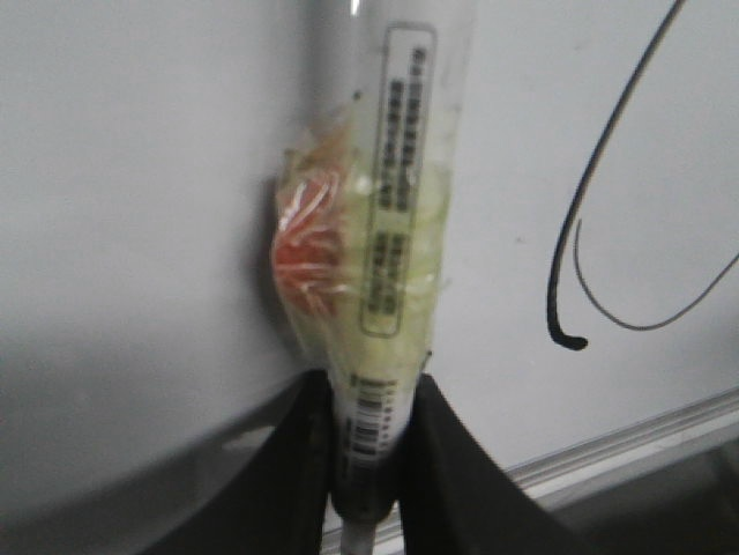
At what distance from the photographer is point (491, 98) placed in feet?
0.373

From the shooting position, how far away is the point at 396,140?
0.080 m

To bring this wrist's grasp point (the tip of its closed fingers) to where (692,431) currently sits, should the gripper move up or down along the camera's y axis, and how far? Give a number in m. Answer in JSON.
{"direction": "down", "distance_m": 0.023}

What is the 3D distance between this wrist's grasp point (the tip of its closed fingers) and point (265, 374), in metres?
0.023

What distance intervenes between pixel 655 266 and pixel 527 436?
2.25 inches

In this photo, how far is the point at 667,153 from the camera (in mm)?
136

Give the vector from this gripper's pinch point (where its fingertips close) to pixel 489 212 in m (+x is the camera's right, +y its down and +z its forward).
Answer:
(0.026, -0.042, 0.008)

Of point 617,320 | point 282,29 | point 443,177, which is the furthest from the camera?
point 617,320

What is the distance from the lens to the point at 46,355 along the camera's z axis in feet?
0.326

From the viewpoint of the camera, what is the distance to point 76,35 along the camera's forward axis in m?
0.083

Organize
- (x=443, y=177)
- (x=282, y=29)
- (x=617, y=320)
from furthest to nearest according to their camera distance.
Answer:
(x=617, y=320), (x=443, y=177), (x=282, y=29)

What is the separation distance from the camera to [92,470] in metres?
0.113

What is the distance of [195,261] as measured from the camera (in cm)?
10.1

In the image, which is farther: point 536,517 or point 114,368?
point 114,368

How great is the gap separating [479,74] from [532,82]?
0.013 metres

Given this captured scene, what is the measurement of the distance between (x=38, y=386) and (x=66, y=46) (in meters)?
0.058

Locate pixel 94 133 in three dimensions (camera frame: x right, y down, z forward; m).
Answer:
(-0.043, -0.019, 0.089)

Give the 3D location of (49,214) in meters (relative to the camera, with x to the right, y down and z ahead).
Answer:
(-0.051, -0.006, 0.091)

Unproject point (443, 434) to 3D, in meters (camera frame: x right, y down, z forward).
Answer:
(0.012, 0.028, 0.089)

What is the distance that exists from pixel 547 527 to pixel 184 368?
71mm

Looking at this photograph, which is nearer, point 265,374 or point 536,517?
point 536,517

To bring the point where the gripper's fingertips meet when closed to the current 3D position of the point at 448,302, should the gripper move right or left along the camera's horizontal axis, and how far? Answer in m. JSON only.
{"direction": "right", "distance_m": 0.018}

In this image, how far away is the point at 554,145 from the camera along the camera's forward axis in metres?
0.124

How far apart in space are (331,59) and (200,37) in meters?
0.021

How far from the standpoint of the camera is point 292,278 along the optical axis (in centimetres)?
9.7

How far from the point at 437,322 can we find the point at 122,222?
7.0 cm

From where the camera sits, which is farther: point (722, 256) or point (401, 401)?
point (722, 256)
